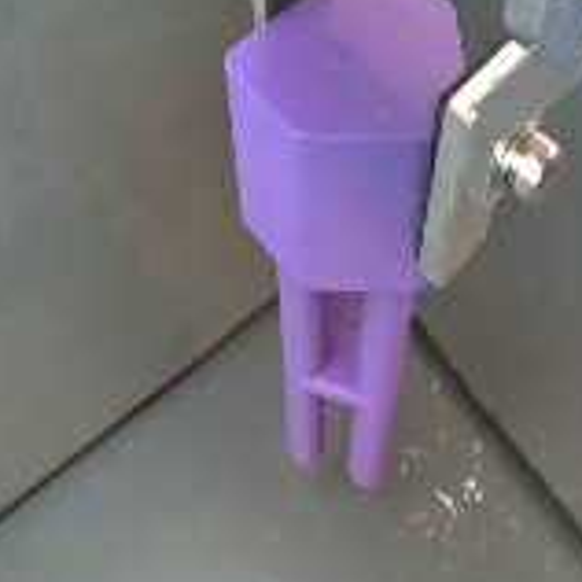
**Question:** the depth at the surface at (86, 480)? Reply in plain English.
**Answer:** 12.4 inches or so.

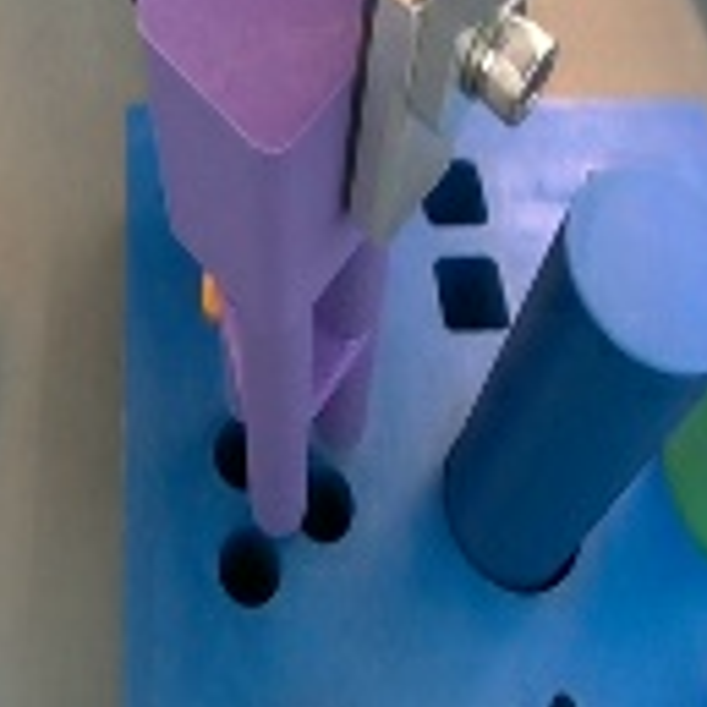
**Question:** the depth at the surface at (583, 583)? Reply in plain English.
**Answer:** 10.7 inches or so.

